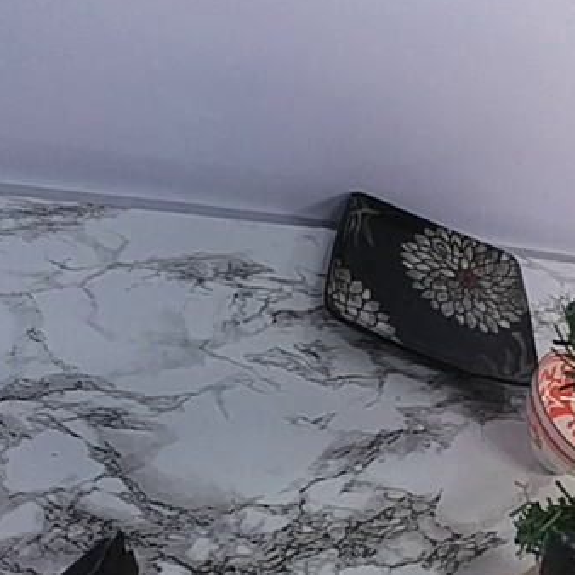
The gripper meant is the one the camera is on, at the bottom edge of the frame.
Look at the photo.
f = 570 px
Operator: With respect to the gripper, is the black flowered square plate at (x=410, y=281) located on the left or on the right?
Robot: That's right.
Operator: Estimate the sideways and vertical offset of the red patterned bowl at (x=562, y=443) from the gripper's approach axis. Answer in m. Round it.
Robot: Move the gripper 0.16 metres right and 0.17 metres down.
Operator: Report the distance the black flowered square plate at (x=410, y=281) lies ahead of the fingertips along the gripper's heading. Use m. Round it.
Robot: Roughly 0.40 metres ahead of the tips.
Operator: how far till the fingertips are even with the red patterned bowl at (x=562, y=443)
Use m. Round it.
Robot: It's 0.22 metres.
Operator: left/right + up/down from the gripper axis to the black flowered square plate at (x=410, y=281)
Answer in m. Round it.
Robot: Move 0.07 metres right and 0.14 metres down.
